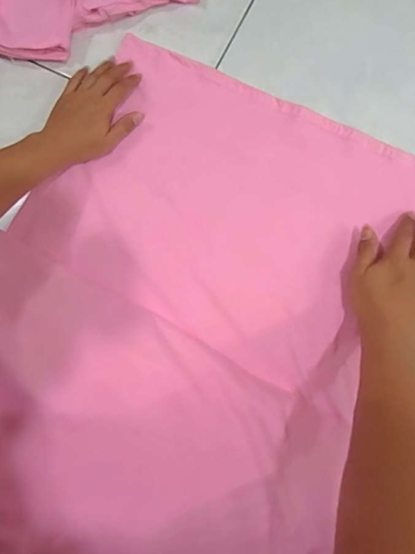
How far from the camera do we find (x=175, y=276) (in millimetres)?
528

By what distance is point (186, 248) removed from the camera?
0.536 m

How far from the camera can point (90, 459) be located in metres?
0.461

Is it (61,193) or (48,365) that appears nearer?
(48,365)

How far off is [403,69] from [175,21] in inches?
14.30

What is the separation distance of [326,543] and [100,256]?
38.0 cm

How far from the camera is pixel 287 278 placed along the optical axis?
1.779 ft

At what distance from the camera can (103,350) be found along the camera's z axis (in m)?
0.484

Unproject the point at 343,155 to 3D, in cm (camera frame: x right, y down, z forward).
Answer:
(19.4, -18.0, 55.3)

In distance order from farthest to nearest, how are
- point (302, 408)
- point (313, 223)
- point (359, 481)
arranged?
point (313, 223)
point (302, 408)
point (359, 481)

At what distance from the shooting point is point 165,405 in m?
0.476

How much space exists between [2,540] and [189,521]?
186 millimetres

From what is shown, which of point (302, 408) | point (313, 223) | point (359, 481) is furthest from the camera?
point (313, 223)

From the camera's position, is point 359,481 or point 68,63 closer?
point 359,481

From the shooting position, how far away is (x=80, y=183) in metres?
0.520

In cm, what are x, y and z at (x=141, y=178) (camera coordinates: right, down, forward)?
(-9.6, -14.6, 53.6)

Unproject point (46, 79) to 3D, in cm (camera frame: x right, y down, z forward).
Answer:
(-25.1, -30.7, 52.8)

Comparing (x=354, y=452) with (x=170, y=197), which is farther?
(x=170, y=197)

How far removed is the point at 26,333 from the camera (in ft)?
1.528

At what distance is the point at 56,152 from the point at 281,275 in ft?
1.104

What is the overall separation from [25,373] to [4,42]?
18.10 inches

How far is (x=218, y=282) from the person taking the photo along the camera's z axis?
534 millimetres

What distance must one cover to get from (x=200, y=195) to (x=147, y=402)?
271mm
